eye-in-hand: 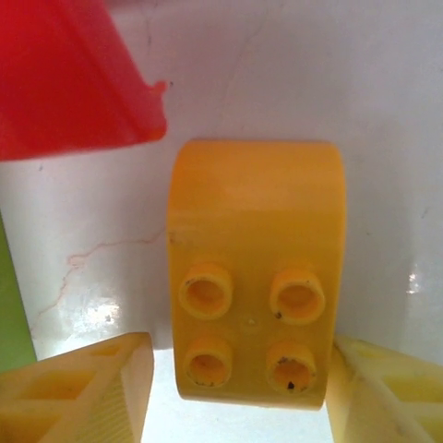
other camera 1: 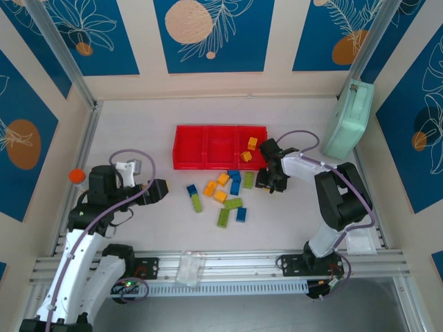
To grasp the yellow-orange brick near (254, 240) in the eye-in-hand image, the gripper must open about 3.2 cm.
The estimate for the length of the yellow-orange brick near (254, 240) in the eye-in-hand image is 5.6 cm.
